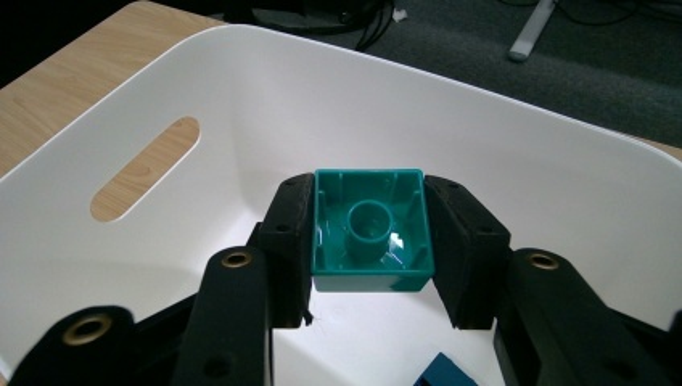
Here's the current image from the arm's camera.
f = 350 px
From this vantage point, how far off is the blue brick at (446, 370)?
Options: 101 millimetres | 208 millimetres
208 millimetres
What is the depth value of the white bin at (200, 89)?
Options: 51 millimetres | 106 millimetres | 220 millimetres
220 millimetres
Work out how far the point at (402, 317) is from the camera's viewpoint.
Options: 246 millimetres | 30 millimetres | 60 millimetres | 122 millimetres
246 millimetres
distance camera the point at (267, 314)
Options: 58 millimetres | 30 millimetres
58 millimetres
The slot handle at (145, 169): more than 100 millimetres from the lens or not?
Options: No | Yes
Yes
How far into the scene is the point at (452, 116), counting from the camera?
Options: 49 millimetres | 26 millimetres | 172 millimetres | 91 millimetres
172 millimetres
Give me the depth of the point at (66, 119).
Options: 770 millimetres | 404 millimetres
404 millimetres
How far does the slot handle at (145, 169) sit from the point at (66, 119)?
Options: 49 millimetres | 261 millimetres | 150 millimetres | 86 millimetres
150 millimetres
